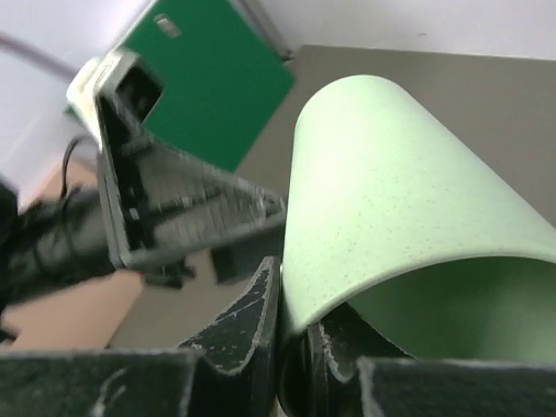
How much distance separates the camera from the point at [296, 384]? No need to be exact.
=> It's 4 in away.
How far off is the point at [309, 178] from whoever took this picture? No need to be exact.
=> I'd estimate 5 in.
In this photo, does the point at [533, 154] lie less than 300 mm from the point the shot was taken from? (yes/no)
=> No.
